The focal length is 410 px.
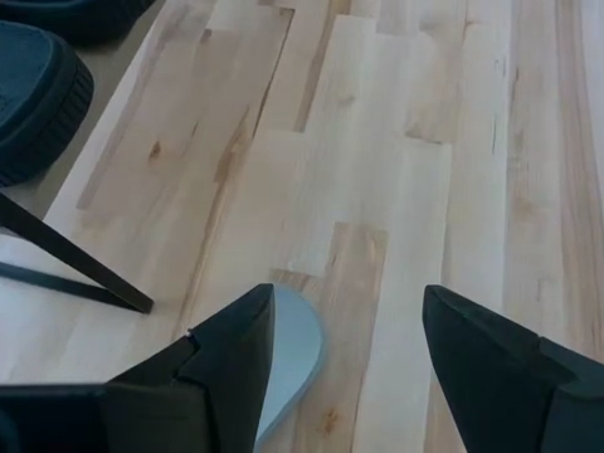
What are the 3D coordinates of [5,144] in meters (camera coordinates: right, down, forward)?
(-0.105, -0.029, 0.147)

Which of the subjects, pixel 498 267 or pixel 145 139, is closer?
pixel 498 267

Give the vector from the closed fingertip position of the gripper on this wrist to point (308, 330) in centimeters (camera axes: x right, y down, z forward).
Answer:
(-0.8, 4.8, 15.9)

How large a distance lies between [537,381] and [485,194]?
30.1 centimetres

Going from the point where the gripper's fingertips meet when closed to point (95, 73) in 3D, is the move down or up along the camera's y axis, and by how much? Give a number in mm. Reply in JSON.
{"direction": "up", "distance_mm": 93}

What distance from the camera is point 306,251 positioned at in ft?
1.055

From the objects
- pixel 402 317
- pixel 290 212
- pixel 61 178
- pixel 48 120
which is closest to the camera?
pixel 48 120

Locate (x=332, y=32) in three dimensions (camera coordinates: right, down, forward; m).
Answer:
(0.032, -0.198, 0.414)

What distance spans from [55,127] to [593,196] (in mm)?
374

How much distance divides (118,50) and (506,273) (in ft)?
0.965

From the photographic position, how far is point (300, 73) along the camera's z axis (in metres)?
0.394

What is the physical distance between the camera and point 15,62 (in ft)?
0.535

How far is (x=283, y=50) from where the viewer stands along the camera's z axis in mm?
407

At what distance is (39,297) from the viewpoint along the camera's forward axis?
0.318m

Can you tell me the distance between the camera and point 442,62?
0.390 m

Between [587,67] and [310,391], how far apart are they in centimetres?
39.0

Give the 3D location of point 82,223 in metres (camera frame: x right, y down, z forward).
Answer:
(-0.182, -0.003, 0.342)

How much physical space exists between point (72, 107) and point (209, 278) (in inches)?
7.07

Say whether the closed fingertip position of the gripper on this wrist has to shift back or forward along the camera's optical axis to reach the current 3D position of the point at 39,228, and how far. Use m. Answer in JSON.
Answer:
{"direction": "forward", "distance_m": 0.049}

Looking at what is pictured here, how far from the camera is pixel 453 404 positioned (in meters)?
0.087

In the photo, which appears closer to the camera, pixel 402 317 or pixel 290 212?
pixel 402 317

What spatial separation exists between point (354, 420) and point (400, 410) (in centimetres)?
3.2

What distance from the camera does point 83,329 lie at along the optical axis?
0.307 m

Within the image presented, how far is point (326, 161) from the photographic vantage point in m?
0.353

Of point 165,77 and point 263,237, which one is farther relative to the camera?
point 165,77

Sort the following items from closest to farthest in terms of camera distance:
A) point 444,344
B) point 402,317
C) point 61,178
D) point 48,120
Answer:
point 444,344, point 48,120, point 61,178, point 402,317

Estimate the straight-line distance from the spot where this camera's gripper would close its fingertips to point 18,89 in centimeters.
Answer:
14.7
